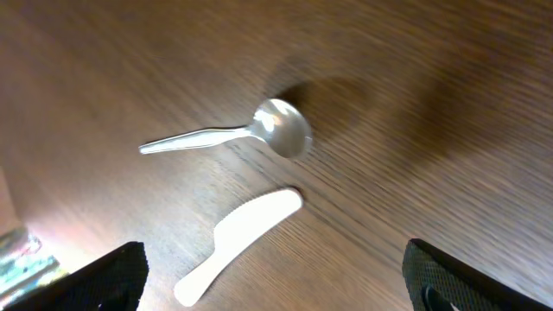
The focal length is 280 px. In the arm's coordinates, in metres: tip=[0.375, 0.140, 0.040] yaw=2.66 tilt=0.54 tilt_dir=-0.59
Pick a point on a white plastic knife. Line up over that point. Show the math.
White plastic knife: at (251, 220)
Going straight down, the gripper lands at: (327, 195)
Gap right in the picture: about -0.043 m
Gap up in the picture: about -0.029 m
Picture right, in the arm's axes = (cos(yaw), sin(yaw)) = (cos(2.66), sin(2.66)) = (-0.886, 0.463)
Picture up, in the arm's axes = (-sin(yaw), cos(yaw)) = (-0.463, -0.886)
Move = gap right * picture right + gap up * picture up = -0.043 * (-0.886, 0.463) + (-0.029) * (-0.463, -0.886) = (0.052, 0.006) m
Target = tip + move = (0.375, 0.140) + (0.052, 0.006) = (0.427, 0.146) m
Length of the move = sqrt(0.052^2 + 0.006^2) = 0.052 m
Lined up already (within 0.02 m)? 0.052 >= 0.02, so no
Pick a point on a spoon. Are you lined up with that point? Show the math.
Spoon: at (270, 130)
Going straight down, the gripper lands at: (327, 195)
Gap right in the picture: about -0.026 m
Gap up in the picture: about 0.030 m
Picture right, in the arm's axes = (cos(yaw), sin(yaw)) = (cos(2.66), sin(2.66)) = (-0.886, 0.463)
Picture up, in the arm's axes = (-sin(yaw), cos(yaw)) = (-0.463, -0.886)
Move = gap right * picture right + gap up * picture up = -0.026 * (-0.886, 0.463) + 0.030 * (-0.463, -0.886) = (0.009, -0.039) m
Target = tip + move = (0.375, 0.140) + (0.009, -0.039) = (0.384, 0.101) m
Length of the move = sqrt(0.009^2 + (-0.039)^2) = 0.040 m
Lined up (within 0.02 m)? 0.040 >= 0.02, so no
